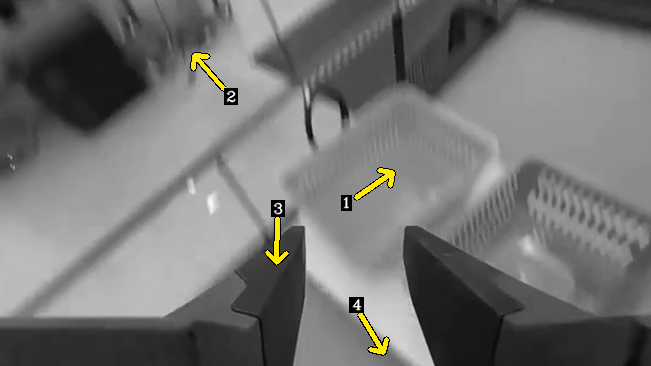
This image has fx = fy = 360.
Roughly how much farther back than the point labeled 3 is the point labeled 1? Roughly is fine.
1 foot

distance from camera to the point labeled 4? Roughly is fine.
1 foot

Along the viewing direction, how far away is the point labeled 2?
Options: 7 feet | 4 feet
7 feet

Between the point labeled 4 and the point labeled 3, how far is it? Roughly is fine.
1 foot

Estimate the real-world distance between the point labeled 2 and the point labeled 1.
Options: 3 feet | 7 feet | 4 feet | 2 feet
7 feet

